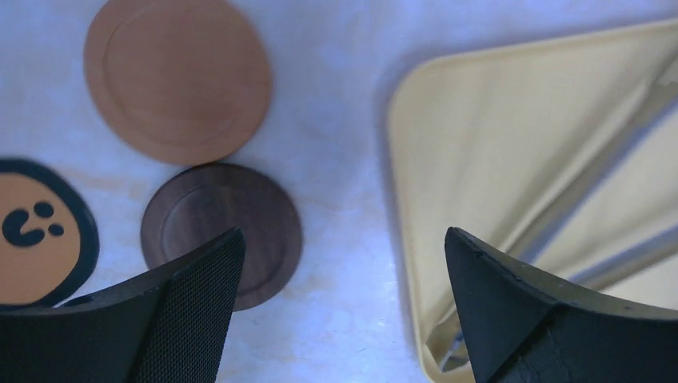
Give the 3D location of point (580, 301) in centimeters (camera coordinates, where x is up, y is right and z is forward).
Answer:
(-2.4, 5.0, 7.3)

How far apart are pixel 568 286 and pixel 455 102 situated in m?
0.137

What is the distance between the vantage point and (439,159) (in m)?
0.208

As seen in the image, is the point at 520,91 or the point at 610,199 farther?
the point at 610,199

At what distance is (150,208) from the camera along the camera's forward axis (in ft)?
0.617

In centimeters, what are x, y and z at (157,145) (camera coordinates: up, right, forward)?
(2.4, -10.0, 18.3)

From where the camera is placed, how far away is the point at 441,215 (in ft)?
0.712

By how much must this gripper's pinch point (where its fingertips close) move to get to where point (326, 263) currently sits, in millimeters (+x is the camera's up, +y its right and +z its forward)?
(-26, -11, 67)

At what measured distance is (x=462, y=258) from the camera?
5.05 inches

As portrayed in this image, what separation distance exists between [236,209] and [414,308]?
13.2 cm

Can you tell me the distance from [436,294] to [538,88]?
14.5cm

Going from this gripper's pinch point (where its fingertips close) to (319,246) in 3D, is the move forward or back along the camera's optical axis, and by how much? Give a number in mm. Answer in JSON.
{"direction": "forward", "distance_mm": 64}

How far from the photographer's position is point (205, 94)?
18.0 cm

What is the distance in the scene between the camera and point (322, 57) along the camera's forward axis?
0.188 metres

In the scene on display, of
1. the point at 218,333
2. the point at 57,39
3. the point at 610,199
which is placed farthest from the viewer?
the point at 610,199

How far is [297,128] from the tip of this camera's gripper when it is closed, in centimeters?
7.6

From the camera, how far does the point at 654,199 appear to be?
0.239 m

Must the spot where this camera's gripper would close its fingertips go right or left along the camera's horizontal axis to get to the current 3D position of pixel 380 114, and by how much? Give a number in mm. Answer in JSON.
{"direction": "right", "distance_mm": 21}

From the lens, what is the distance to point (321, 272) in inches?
8.54

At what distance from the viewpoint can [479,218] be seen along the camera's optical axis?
8.73 inches

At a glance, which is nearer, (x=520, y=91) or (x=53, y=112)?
(x=53, y=112)

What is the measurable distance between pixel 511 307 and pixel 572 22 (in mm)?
197

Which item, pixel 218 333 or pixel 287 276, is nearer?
pixel 218 333

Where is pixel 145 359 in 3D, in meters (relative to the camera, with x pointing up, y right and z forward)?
(-0.036, -0.043, 0.074)

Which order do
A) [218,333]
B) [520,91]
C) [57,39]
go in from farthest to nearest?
[520,91] → [57,39] → [218,333]

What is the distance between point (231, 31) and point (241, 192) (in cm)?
8.5

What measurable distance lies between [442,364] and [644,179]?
0.189 m
